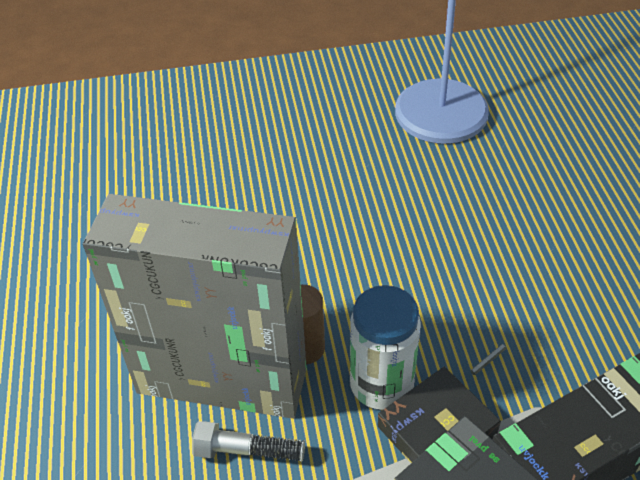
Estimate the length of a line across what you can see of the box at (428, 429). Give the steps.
Actual span ≈ 8.8 cm
Edge pixels: (400, 450), (475, 396)
Apparent span = √((475 − 400)² + (450 − 396)²) = 92 px
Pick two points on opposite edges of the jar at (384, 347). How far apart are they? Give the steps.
Actual span ≈ 6.0 cm
Edge pixels: (350, 347), (417, 347)
Apparent span = 417 − 350 = 67 px
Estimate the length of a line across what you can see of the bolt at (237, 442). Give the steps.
Actual span ≈ 10.3 cm
Edge pixels: (192, 438), (304, 450)
Apparent span = √((304 − 192)² + (450 − 438)²) = 113 px
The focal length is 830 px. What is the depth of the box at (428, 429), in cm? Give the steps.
Distance from the camera = focal length × actual span ÷ apparent span = 830 × 8.8 ÷ 92 = 79.4 cm
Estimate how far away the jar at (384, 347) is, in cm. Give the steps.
Distance from the camera = focal length × actual span ÷ apparent span = 830 × 6.0 ÷ 67 = 74.3 cm
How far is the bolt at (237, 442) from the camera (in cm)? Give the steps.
Distance from the camera = focal length × actual span ÷ apparent span = 830 × 10.3 ÷ 113 = 75.7 cm
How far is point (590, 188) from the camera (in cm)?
99.6
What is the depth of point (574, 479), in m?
0.668
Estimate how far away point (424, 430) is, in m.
0.755
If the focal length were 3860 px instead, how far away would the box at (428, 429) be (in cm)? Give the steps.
Distance from the camera = focal length × actual span ÷ apparent span = 3860 × 8.8 ÷ 92 = 369.2 cm
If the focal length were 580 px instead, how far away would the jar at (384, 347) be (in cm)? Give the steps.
Distance from the camera = focal length × actual span ÷ apparent span = 580 × 6.0 ÷ 67 = 51.9 cm
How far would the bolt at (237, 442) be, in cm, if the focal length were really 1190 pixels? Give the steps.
Distance from the camera = focal length × actual span ÷ apparent span = 1190 × 10.3 ÷ 113 = 108.5 cm
